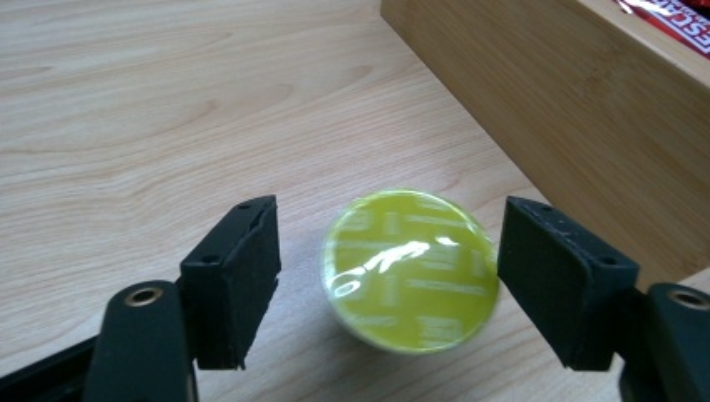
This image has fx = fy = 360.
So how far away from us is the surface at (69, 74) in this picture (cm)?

19.4 cm

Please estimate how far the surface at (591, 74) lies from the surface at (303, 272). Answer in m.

0.132 m

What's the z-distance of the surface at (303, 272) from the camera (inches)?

5.6 in

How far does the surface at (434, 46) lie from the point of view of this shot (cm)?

21.2 cm

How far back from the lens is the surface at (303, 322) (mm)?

131 mm

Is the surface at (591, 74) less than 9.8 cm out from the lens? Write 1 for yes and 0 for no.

0

